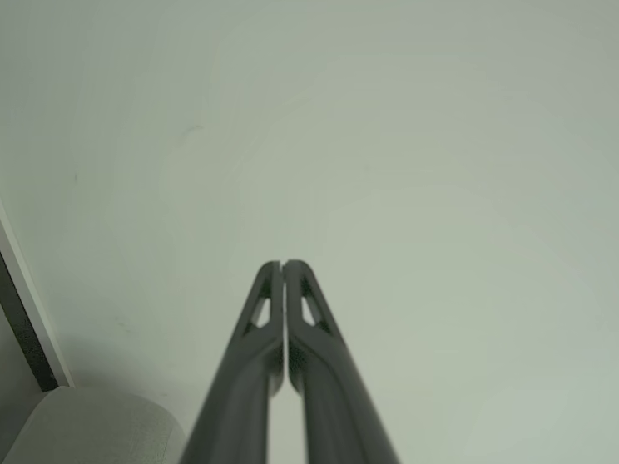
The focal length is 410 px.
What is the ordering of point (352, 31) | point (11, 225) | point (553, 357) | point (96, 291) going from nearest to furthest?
point (352, 31), point (11, 225), point (96, 291), point (553, 357)

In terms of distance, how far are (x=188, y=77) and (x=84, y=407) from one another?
1.776 feet

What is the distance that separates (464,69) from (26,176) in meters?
0.619

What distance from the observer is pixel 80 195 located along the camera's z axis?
580mm

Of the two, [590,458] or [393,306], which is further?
[590,458]

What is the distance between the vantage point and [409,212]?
2.032ft

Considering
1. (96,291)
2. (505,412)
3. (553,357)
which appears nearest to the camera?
(96,291)

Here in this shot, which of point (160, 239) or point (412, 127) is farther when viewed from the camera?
point (160, 239)

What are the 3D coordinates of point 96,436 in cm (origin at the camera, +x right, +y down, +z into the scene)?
(-32.2, 31.3, 58.0)

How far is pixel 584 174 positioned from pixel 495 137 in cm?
14.6

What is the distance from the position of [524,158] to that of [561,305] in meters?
0.293

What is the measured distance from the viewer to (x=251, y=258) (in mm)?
650

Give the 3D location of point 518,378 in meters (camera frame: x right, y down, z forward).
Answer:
(0.404, 0.285, 0.807)

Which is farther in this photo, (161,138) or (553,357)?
(553,357)

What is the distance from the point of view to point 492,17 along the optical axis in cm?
49.0

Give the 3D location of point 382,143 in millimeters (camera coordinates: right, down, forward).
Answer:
(98, -120, 564)

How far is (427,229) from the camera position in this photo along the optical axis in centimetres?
63.5

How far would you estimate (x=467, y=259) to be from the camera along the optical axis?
0.665 m

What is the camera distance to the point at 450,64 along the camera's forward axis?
516 mm

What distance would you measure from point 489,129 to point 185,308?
548mm

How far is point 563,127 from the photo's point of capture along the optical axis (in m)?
0.560

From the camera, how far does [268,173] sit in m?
0.579

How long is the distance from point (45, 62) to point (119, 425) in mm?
535
